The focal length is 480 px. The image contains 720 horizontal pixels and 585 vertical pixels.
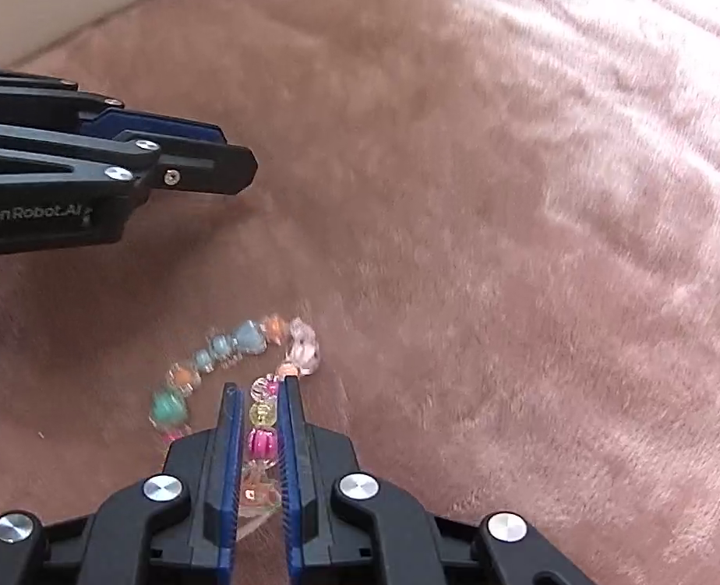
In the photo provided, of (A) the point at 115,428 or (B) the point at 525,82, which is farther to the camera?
(B) the point at 525,82

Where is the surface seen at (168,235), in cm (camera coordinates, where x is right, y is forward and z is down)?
(-7.6, 18.0, -2.3)

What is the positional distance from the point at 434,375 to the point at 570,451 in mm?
55

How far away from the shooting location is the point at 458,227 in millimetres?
178

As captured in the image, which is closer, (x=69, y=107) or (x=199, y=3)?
(x=69, y=107)

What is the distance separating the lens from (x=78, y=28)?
0.23 m

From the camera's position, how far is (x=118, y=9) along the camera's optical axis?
231 mm

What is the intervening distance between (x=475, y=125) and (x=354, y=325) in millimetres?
102

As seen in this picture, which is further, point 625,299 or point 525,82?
point 525,82

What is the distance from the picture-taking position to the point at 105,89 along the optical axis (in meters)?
0.21

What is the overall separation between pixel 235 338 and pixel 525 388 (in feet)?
0.34

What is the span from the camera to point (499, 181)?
184 mm

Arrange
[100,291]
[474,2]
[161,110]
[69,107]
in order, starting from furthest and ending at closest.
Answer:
[474,2] > [161,110] > [100,291] > [69,107]

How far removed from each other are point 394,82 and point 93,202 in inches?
6.03

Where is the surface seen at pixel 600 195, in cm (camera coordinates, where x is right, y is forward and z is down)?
(10.2, 18.0, -3.8)

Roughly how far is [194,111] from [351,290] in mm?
114

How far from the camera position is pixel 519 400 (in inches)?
5.99

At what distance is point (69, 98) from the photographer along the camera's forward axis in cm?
14.1

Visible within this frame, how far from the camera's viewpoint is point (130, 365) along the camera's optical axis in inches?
6.37

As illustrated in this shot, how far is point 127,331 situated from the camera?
0.17 metres

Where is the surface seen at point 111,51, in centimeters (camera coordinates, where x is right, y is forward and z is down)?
(-13.4, 21.7, -13.7)

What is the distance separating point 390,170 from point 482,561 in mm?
153

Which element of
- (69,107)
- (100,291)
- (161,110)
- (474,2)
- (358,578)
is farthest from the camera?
(474,2)
